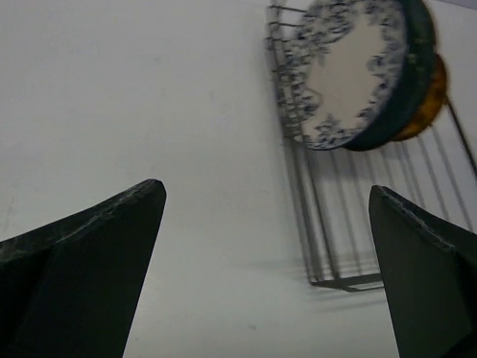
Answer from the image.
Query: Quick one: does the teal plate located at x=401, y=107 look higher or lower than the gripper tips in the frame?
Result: Higher
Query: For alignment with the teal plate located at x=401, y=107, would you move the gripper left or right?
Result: Right
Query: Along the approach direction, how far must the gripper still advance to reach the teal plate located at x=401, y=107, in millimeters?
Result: ~206 mm
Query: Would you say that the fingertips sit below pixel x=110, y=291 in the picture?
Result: No
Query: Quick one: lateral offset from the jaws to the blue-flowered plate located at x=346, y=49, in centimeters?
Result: 8.8 cm right
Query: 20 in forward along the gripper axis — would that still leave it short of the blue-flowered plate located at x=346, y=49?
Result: No
